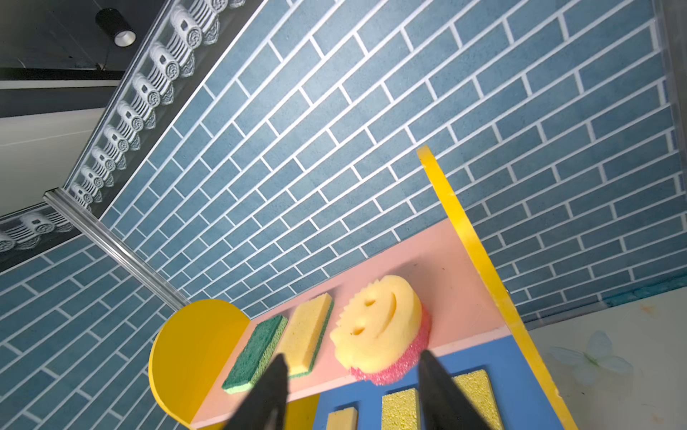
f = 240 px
whether the point at column 195, row 53 is farther from the viewer than the point at column 433, row 371 -> Yes.
whether the point at column 174, row 356 is farther from the viewer than the point at column 491, row 185 -> No.
whether the point at column 113, row 307 is farther from the viewer than the point at column 438, row 371 -> Yes.
What's the depth to the point at column 520, row 258? A rough figure will do. -> Maybe 21 inches.
how far the point at column 491, row 185 from the point at column 438, row 371
A rough figure will do. -> About 19 inches apart.
How far would I have to move to get from the point at column 520, row 258 to the point at column 433, row 371 in a straight line? A rough figure will do. -> That's roughly 23 inches.
How distant is the point at column 195, row 53 from the point at column 113, row 307? A rough figure will do. -> I'd say 26 inches.
